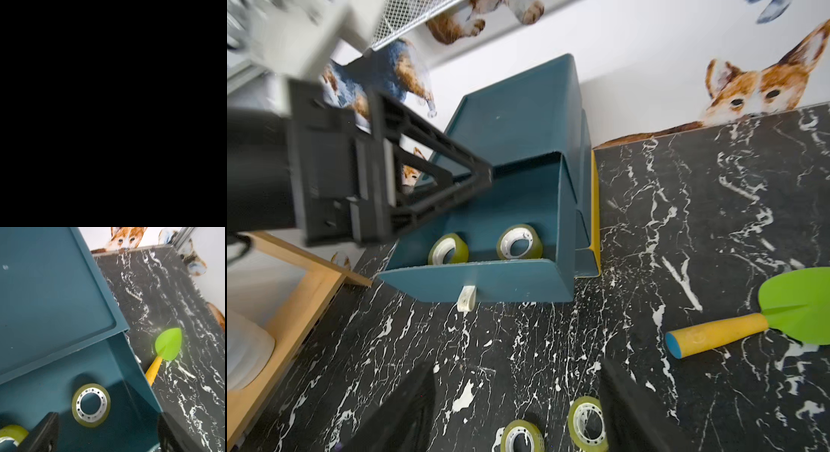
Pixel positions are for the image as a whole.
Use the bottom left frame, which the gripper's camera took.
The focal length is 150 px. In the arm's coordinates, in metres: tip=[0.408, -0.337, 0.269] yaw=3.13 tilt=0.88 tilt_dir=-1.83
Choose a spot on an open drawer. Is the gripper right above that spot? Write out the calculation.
Open drawer: at (131, 367)
Where the gripper would land: (87, 409)
Offset right in the picture ≈ 0.045 m
Offset up in the picture ≈ 0.045 m
Picture right, in the arm's axes = (cos(yaw), sin(yaw)) = (cos(3.13), sin(3.13)) = (-1.000, 0.012)
Picture up, in the arm's axes = (-sin(yaw), cos(yaw)) = (-0.012, -1.000)
Move = offset right × picture right + offset up × picture up = 0.045 × (-1.000, 0.012) + 0.045 × (-0.012, -1.000) = (-0.046, -0.044) m
New position = tip + move = (0.408, -0.337) + (-0.046, -0.044) = (0.362, -0.381) m
Distance to move = √((-0.046)² + (-0.044)²) = 0.064 m
Lined up (within 0.02 m)? 0.064 ≥ 0.02, so no
